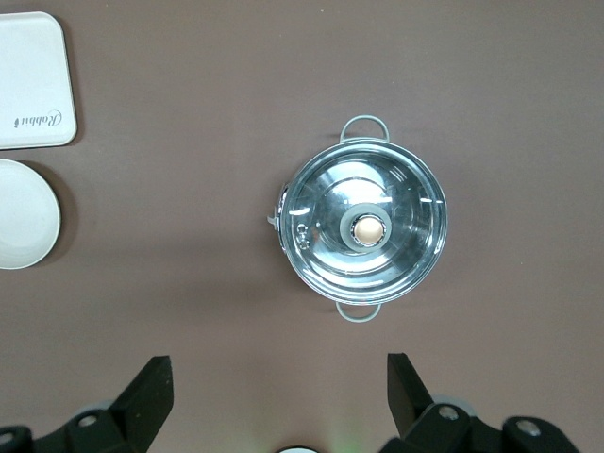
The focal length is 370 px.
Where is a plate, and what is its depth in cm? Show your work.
Position in the image: (30, 212)
Edge pixels: (30, 168), (30, 265)
Apparent size = 265 - 168 = 97 px
True size ≈ 17.8 cm
Depth = focal length × true size / apparent size = 370 × 17.8 / 97 = 67.9 cm
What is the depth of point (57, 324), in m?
0.700
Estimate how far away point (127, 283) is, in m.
0.685
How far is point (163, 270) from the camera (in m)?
0.680
